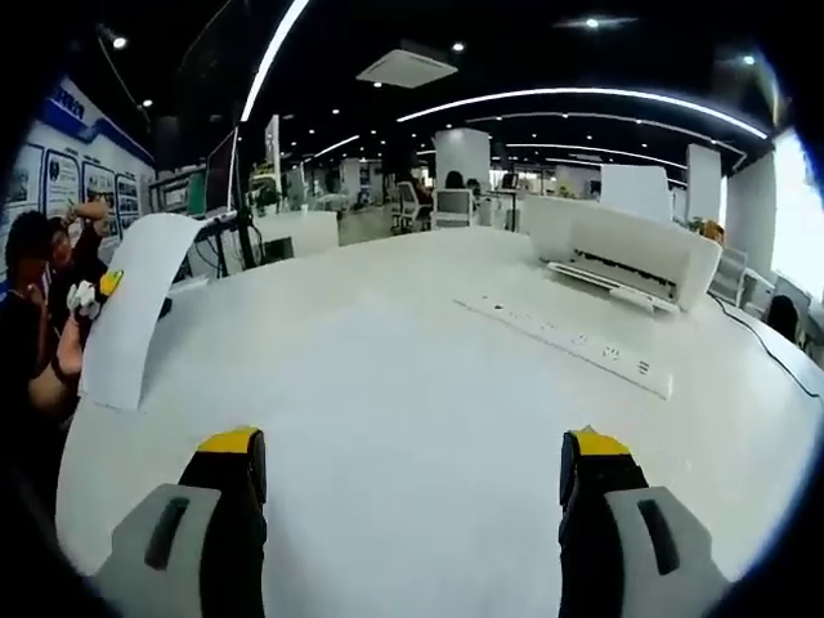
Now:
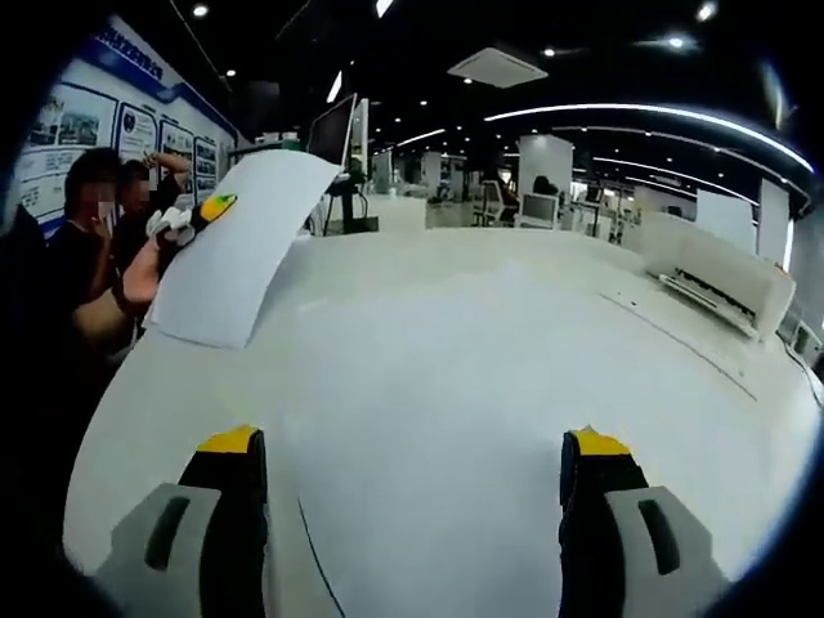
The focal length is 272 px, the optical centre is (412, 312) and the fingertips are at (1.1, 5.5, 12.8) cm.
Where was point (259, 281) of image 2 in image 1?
[140, 350]
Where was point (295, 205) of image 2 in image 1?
[163, 274]
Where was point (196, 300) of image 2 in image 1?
[106, 369]
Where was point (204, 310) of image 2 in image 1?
[112, 378]
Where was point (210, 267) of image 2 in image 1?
[111, 338]
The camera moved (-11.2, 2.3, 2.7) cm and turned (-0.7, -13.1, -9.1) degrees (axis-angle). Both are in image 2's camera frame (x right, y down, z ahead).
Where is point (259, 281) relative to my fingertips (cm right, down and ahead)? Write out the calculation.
In image 1: (140, 350)
Lens distortion: too large to triangulate
Estimated depth ~ 21.8 cm
Right of the camera ~ -13.9 cm
Down from the camera ~ -2.8 cm
From the fingertips = (right, down, depth) - fingertips = (-13.9, -2.8, 21.8) - (1.1, 5.5, 12.8) = (-15.0, -8.3, 9.0) cm
Between the fingers? no
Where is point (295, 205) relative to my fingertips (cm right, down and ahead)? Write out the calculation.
In image 1: (163, 274)
Lens distortion: too large to triangulate
Estimated depth ~ 26.5 cm
Right of the camera ~ -13.0 cm
Down from the camera ~ -11.9 cm
From the fingertips = (right, down, depth) - fingertips = (-13.0, -11.9, 26.5) - (1.1, 5.5, 12.8) = (-14.1, -17.4, 13.7) cm
Between the fingers? no
